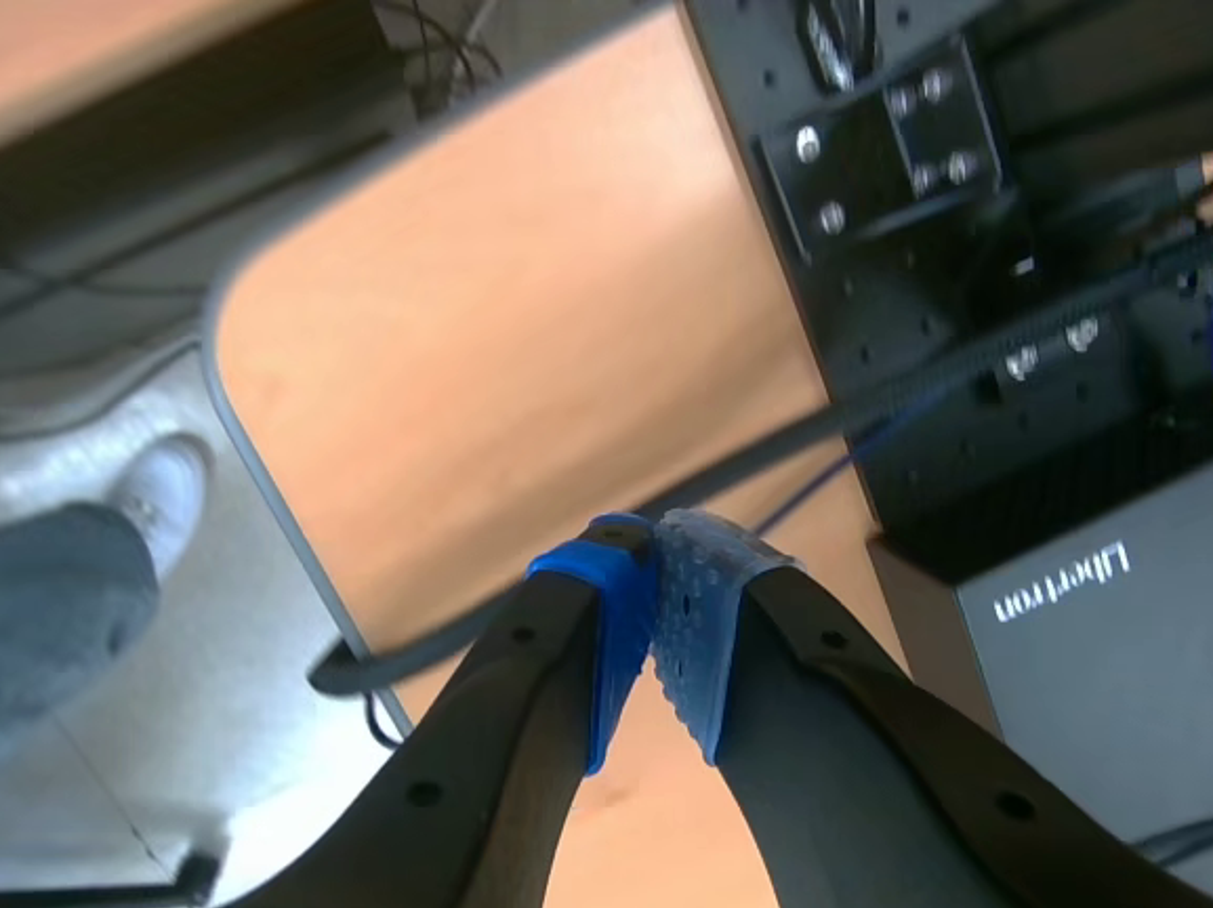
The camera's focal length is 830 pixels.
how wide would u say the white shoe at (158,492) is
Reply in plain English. Side to side, the width of the white shoe at (158,492) is about 4.2 inches.
